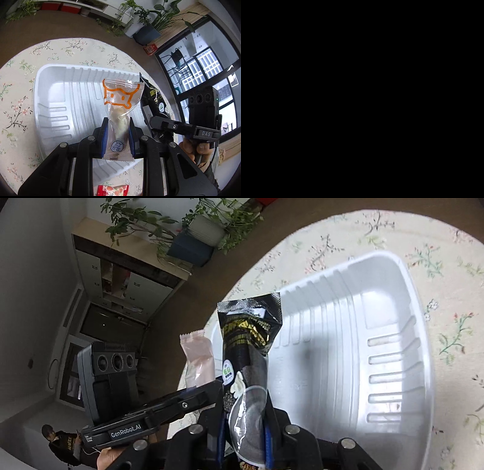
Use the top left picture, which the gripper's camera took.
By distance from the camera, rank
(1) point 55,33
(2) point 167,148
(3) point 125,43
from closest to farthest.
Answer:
(2) point 167,148 → (1) point 55,33 → (3) point 125,43

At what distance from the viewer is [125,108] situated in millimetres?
116

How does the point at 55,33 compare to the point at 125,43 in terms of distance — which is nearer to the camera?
the point at 55,33

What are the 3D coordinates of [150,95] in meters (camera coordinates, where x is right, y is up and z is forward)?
(0.071, 0.004, 0.194)

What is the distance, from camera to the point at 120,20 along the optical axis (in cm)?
160.7

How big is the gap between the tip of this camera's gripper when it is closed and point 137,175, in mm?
241

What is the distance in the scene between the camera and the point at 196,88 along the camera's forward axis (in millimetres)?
1795

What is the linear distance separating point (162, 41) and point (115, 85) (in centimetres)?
304.3

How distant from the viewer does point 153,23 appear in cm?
172.6

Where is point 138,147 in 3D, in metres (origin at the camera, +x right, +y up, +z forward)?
(0.019, -0.045, 0.073)

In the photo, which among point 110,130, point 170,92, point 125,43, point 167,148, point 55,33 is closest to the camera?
point 167,148

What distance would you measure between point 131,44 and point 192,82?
96.56 inches

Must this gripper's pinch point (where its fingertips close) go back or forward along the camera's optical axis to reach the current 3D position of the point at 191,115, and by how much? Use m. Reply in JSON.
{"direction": "forward", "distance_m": 0.039}

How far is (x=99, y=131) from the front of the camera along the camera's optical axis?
3.70 inches

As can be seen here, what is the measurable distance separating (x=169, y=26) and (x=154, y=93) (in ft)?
9.313

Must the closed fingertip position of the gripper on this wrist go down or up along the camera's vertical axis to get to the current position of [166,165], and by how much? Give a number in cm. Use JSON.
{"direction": "down", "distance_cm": 2.1}

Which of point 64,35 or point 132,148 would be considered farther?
point 64,35

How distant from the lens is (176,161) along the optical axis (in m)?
0.045

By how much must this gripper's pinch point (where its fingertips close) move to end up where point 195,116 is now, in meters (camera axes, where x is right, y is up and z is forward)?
(0.180, -0.009, 0.025)

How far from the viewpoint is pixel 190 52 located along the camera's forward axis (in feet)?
7.710

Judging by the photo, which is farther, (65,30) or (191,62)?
(191,62)

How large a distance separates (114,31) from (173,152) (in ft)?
6.893

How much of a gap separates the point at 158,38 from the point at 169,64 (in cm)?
101.5

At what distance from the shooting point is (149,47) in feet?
7.341

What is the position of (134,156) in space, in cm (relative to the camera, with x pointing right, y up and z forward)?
(1.5, -5.1, 6.8)

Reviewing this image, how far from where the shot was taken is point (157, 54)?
9.072ft

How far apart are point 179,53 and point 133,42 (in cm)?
165.8
